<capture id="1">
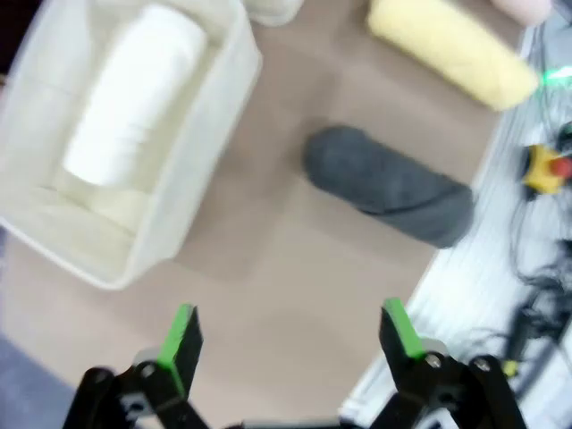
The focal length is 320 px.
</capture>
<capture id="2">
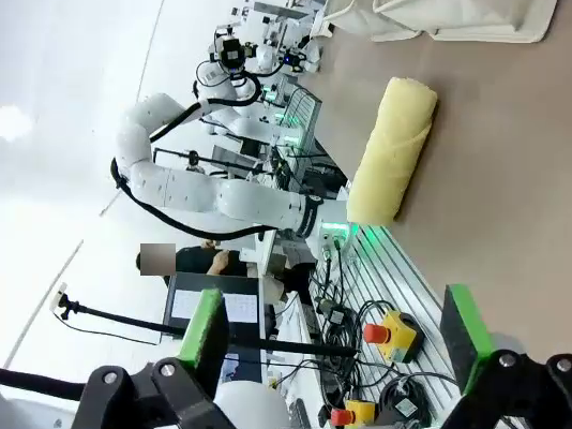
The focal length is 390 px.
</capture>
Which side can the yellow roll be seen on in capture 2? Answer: right
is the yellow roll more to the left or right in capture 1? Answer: right
